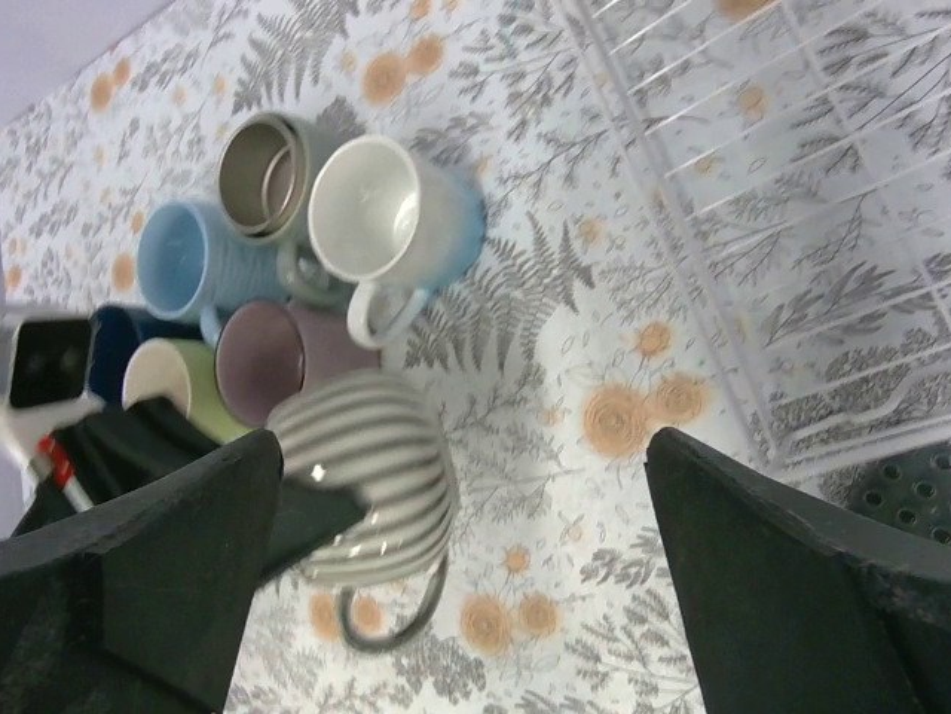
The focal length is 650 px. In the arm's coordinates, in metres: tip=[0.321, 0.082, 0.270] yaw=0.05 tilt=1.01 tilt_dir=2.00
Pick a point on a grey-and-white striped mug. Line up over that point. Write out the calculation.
Grey-and-white striped mug: pixel (357, 432)
Spot straight below the gripper: (697, 407)
Gap right in the picture ~ -0.104 m
Gap up in the picture ~ -0.007 m
Picture right, in the arm's axes = (cos(yaw), sin(yaw)) = (cos(0.05), sin(0.05)) = (0.999, 0.050)
Picture up, in the arm's axes = (-sin(yaw), cos(yaw)) = (-0.050, 0.999)
Move = gap right * picture right + gap up * picture up = -0.104 * (0.999, 0.050) + (-0.007) * (-0.050, 0.999) = (-0.104, -0.012) m
Goal = tip + move = (0.321, 0.082) + (-0.104, -0.012) = (0.217, 0.070) m
Length of the move = sqrt((-0.104)**2 + (-0.012)**2) = 0.105 m
Already lined up (within 0.02 m)? 0.105 >= 0.02, so no
